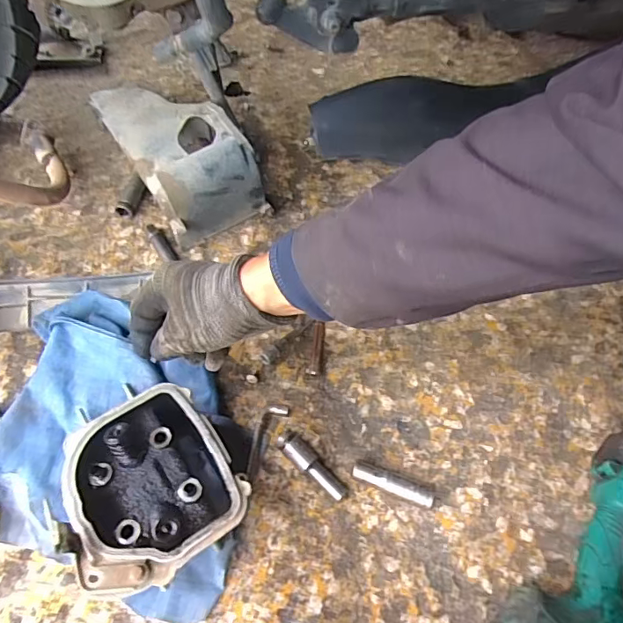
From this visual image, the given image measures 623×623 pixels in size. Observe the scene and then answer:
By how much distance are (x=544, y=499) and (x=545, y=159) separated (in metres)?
0.361

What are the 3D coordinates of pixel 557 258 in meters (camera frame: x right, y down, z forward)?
(0.123, -0.027, 0.247)

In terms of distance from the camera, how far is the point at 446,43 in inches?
34.94

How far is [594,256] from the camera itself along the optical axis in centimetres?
23.8

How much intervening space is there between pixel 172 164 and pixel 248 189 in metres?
0.091

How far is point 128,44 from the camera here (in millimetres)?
823

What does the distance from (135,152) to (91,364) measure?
0.259 meters

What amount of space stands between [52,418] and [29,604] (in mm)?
153

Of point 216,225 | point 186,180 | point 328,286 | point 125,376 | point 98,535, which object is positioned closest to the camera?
point 328,286

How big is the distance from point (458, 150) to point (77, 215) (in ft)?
1.658

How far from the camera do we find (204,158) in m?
0.545

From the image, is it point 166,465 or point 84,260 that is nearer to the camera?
point 166,465

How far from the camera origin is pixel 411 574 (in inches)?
16.95

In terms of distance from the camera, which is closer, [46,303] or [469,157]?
[469,157]

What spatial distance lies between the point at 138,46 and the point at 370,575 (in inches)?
33.35

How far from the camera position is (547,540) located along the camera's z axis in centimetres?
45.5

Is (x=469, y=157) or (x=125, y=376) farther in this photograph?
(x=125, y=376)

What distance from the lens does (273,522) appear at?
0.445m

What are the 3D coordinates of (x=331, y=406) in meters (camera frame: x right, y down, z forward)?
(0.020, 0.098, 0.508)

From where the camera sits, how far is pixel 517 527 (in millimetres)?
459

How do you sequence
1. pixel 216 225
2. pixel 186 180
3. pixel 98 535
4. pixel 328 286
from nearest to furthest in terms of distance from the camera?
pixel 328 286 < pixel 98 535 < pixel 186 180 < pixel 216 225

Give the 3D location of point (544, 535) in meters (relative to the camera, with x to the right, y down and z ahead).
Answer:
(0.215, 0.207, 0.457)

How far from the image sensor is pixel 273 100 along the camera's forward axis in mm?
764
